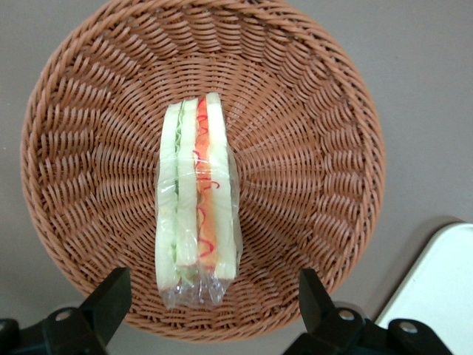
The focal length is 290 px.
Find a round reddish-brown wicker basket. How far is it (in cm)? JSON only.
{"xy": [306, 140], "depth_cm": 26.3}
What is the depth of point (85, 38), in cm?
20.8
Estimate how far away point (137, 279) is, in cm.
27.6
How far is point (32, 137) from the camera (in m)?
0.224
